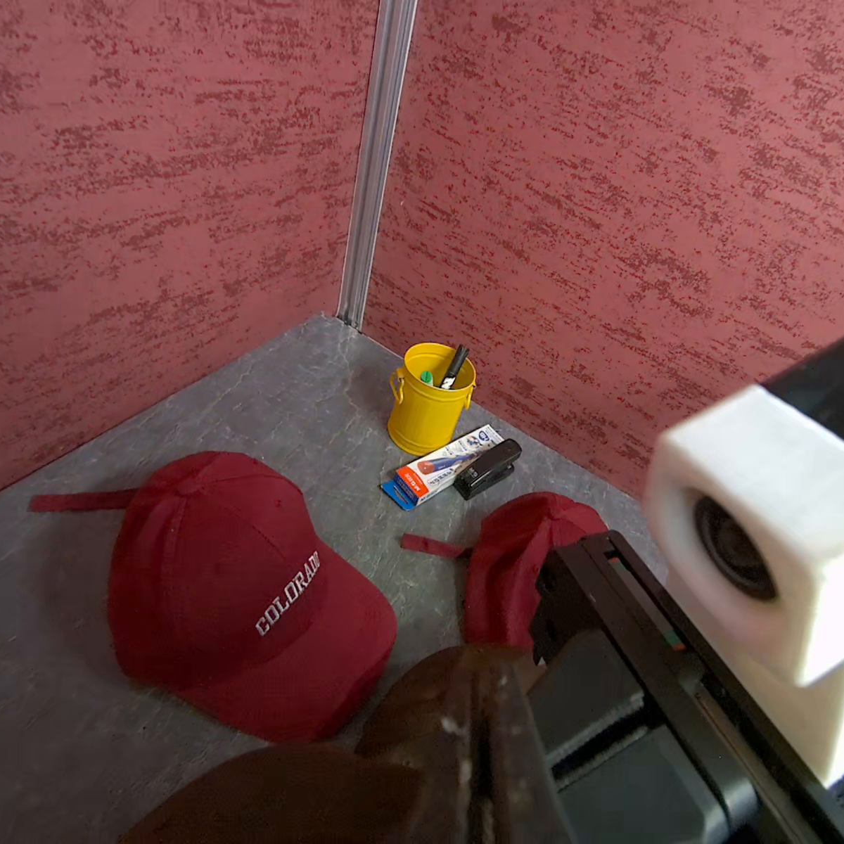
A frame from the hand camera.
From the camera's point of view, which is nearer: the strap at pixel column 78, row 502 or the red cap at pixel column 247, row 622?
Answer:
the red cap
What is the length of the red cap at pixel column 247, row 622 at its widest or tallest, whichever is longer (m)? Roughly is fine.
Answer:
0.24 m
